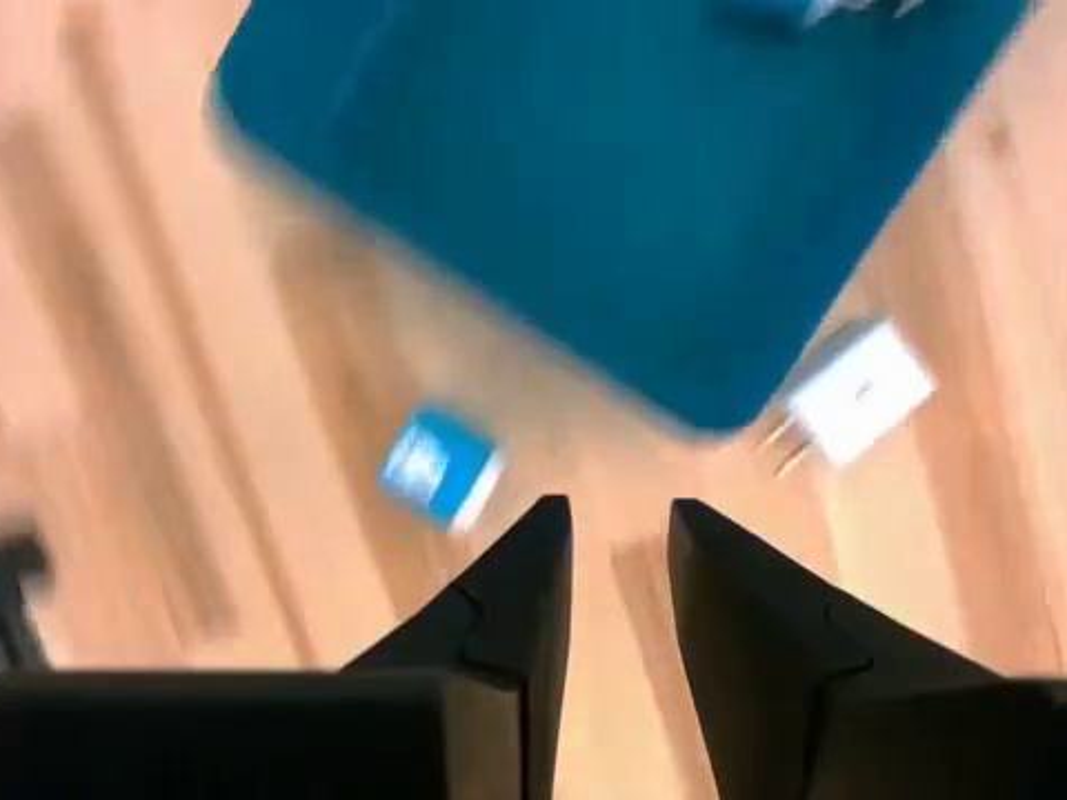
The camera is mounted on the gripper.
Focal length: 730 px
The estimated width of the white charger block at column 861, row 381 is 5 cm.
The distance between the lens and the white charger block at column 861, row 381 is 25 cm.
